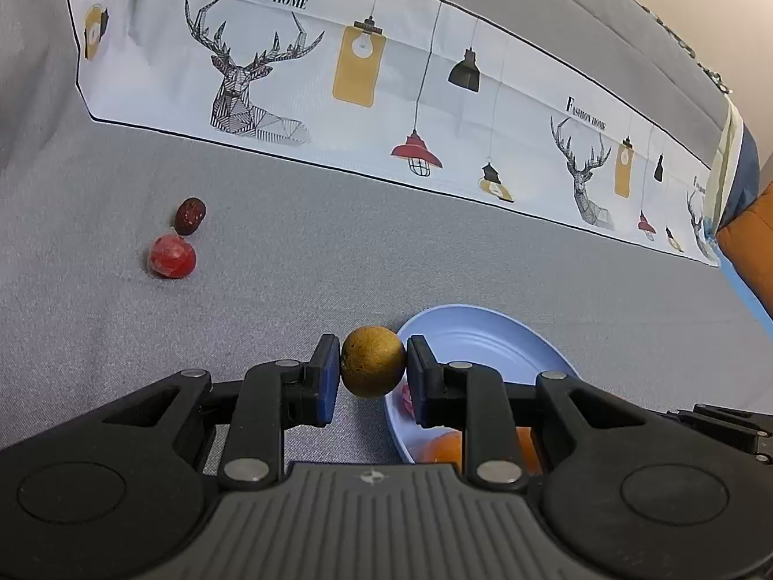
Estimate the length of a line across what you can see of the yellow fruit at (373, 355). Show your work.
Real span ~ 2.4 cm
Endpoints: (373, 326), (373, 397)
Span in pixels = 397 - 326 = 71 px
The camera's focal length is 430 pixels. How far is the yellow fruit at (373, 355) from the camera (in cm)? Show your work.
Distance from the camera = focal length * real span / span in pixels = 430 * 2.4 / 71 = 14.5 cm
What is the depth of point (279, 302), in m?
0.31
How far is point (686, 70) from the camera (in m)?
0.83
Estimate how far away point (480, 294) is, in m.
0.43
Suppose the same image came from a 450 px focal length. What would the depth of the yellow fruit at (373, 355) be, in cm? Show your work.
Distance from the camera = focal length * real span / span in pixels = 450 * 2.4 / 71 = 15.2 cm
